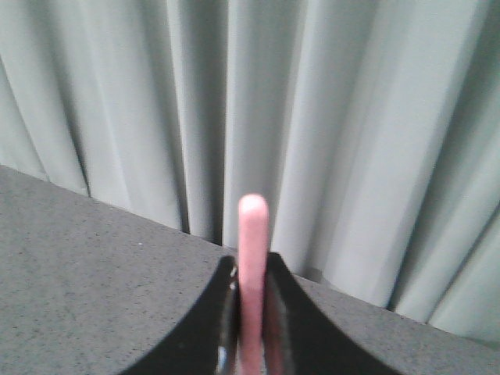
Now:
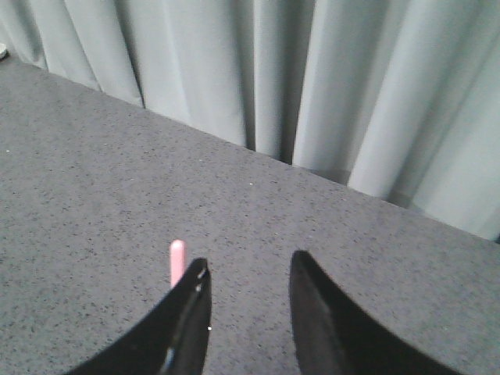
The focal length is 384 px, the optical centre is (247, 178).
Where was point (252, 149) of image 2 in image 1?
[187, 232]
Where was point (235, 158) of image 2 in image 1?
[171, 240]
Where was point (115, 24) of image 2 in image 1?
[69, 129]
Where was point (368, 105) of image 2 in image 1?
[278, 197]
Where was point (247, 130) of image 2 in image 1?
[183, 216]
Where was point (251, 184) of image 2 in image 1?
[184, 264]
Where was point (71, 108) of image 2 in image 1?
[20, 197]
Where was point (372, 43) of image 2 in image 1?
[276, 152]
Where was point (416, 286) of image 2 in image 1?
hidden
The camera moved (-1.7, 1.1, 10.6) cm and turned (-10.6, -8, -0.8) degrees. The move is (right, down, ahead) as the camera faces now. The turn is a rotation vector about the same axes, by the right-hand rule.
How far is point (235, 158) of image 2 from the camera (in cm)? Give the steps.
In image 1: (171, 240)
Lens distortion: small
Corrected for the turn = (171, 240) rotated by (10.6, 8, 0.8) degrees = (226, 167)
Shift in x = 226 - 235 = -9 px, too small to triangulate
Depth ≈ 55.5 cm
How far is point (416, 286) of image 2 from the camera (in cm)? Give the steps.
In image 1: hidden, so can't triangulate
Depth ≈ 41.3 cm
